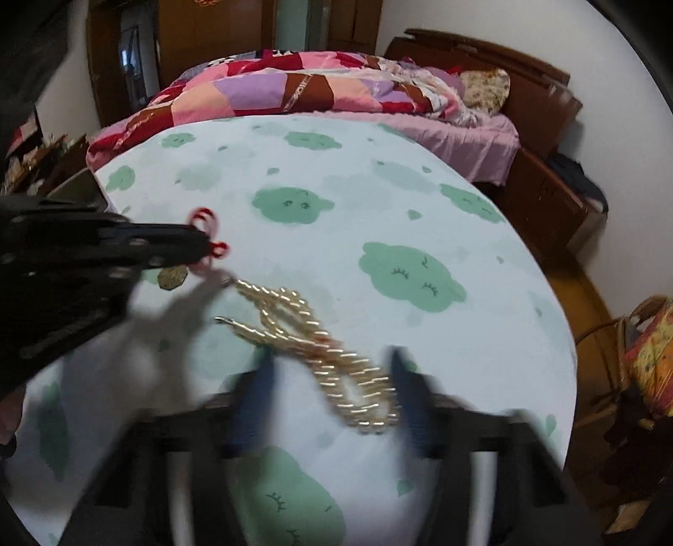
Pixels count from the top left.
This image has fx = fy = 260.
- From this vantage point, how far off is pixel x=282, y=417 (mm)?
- About 105 mm from the camera.
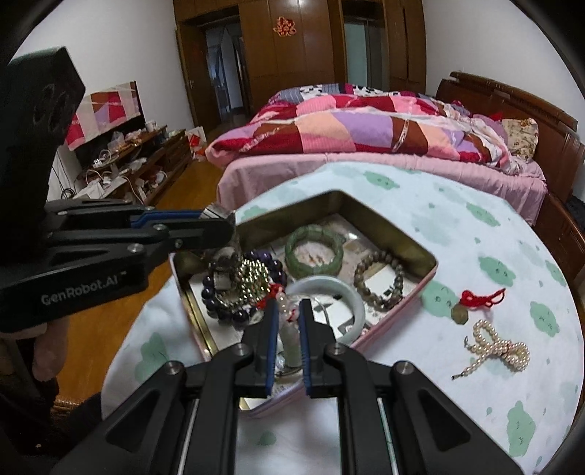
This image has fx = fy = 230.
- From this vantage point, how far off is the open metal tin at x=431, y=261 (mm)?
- About 170 mm from the camera.
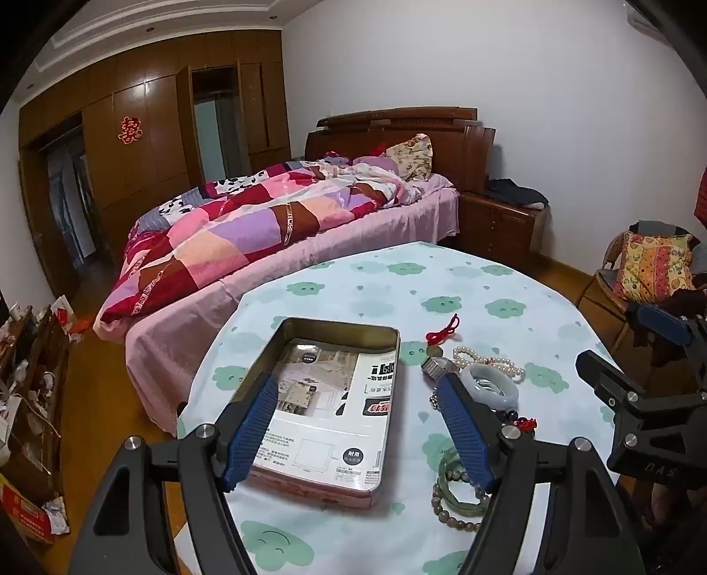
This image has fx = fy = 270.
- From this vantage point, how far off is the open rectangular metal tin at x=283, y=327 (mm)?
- About 339 mm from the camera.
